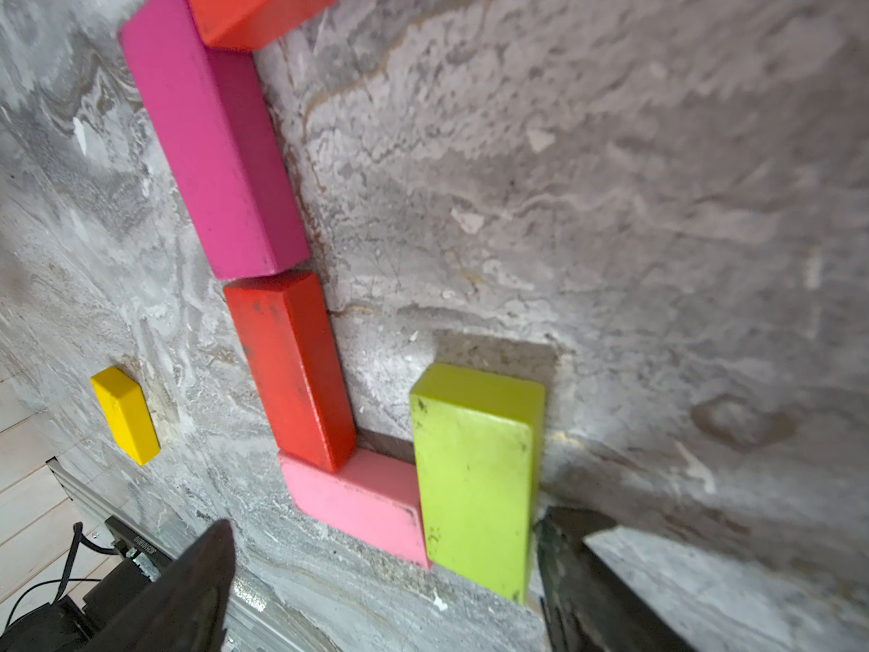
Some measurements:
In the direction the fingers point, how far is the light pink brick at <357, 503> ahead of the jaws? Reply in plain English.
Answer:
About 2.5 cm along the axis.
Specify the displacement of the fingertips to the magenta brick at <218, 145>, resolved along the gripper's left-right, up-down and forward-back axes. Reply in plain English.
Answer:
Move 4.1 cm to the left, 8.5 cm up and 3.3 cm forward.
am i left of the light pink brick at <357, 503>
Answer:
No
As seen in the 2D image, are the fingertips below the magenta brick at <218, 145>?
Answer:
Yes.
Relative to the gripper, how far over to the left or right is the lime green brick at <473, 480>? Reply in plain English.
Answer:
2.0 cm to the right, approximately.
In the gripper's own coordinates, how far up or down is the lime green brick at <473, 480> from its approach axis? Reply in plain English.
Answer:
Offset is 1.5 cm up.
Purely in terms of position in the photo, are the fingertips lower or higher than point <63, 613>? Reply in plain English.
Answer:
In the photo, the fingertips appear higher than point <63, 613>.
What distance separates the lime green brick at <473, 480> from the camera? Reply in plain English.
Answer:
I'd estimate 9.3 cm.
